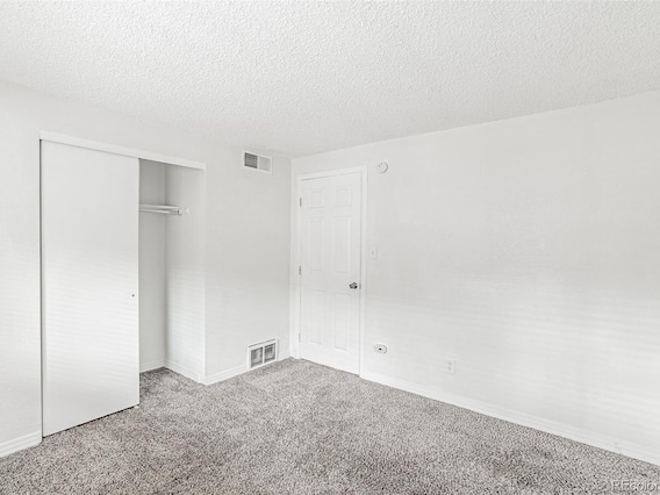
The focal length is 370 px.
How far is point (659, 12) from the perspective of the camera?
159 cm

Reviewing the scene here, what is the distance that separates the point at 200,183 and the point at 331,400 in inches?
90.1

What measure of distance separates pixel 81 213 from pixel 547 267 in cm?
339

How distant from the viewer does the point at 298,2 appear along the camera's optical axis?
151 cm

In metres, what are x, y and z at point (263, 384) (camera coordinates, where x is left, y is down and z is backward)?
(0.64, 1.29, -3.51)

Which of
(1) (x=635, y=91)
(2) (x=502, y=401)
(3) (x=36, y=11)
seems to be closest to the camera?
(3) (x=36, y=11)

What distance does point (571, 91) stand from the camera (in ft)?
7.85

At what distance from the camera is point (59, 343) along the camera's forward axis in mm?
2502

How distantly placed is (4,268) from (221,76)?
1.79 m

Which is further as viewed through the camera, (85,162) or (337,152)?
(337,152)

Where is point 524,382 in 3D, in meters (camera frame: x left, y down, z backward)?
(-1.46, 1.02, -2.88)

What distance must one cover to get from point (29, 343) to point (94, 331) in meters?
0.40

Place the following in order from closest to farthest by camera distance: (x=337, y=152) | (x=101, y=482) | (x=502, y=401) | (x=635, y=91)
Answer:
(x=101, y=482) → (x=635, y=91) → (x=502, y=401) → (x=337, y=152)

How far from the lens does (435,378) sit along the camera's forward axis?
3.29 metres

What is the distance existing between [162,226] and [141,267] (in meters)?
0.48

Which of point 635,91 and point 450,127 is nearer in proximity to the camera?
point 635,91

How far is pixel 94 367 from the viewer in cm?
269

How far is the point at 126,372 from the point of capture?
9.45 ft

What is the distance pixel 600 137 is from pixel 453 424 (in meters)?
2.26

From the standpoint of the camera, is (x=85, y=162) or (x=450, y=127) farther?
(x=450, y=127)

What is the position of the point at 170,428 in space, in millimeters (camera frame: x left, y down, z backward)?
(1154, 1302, -2639)

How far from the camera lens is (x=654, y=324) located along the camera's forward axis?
2.44m

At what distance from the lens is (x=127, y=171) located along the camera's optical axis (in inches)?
112
